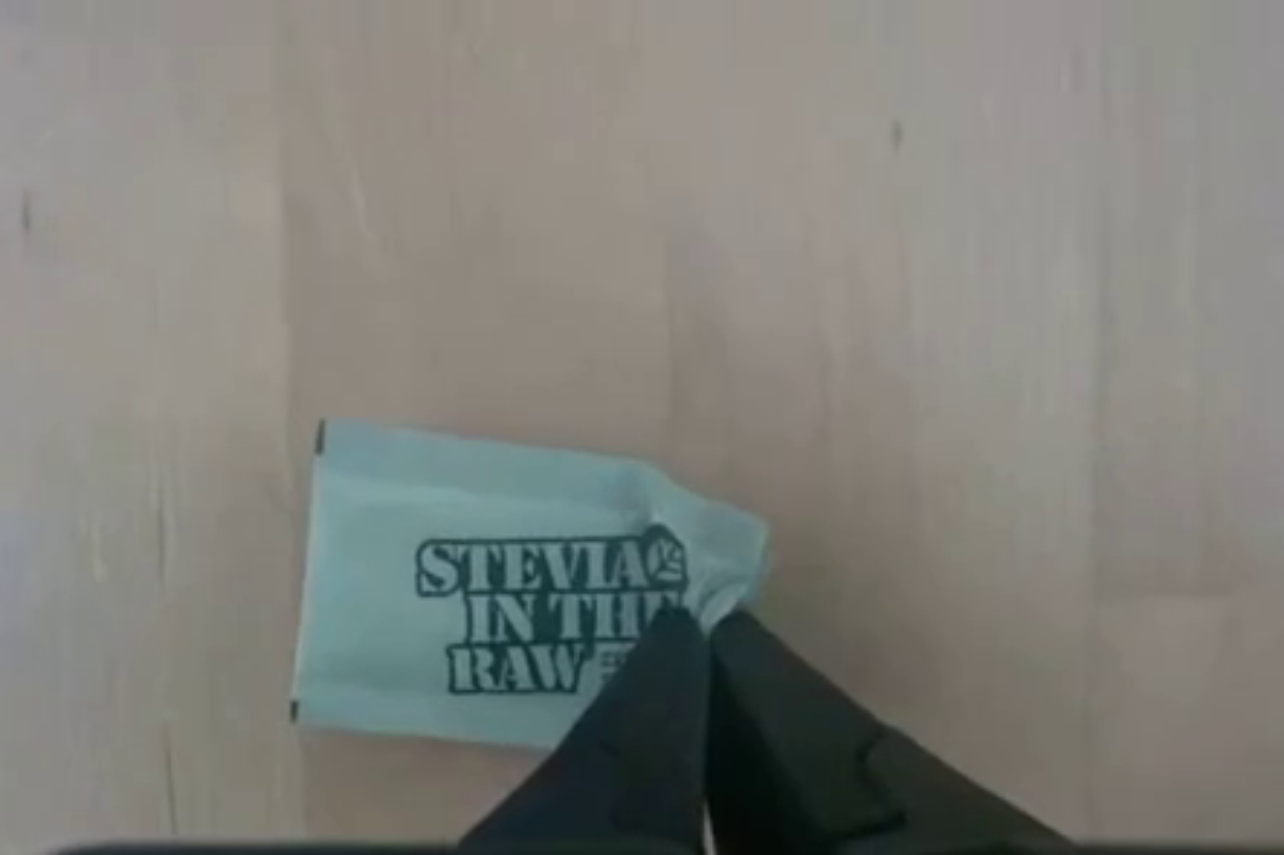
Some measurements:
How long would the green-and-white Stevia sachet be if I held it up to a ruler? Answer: about 45 millimeters
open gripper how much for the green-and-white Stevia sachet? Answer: about 32 millimeters
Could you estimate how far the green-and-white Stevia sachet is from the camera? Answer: about 101 millimeters
